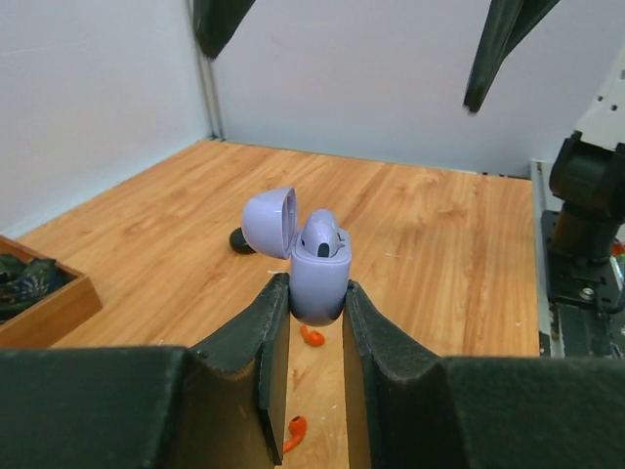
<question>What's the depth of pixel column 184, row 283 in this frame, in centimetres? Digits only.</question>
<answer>46.7</answer>
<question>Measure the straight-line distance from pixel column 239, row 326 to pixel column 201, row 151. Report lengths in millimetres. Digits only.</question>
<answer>812</answer>
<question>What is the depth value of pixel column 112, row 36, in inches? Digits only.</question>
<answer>26.8</answer>
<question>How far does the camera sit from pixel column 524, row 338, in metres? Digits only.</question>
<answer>0.373</answer>
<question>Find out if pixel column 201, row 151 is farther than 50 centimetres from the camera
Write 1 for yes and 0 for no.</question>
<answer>1</answer>
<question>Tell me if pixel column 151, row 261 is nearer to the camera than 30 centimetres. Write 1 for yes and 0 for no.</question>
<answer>0</answer>
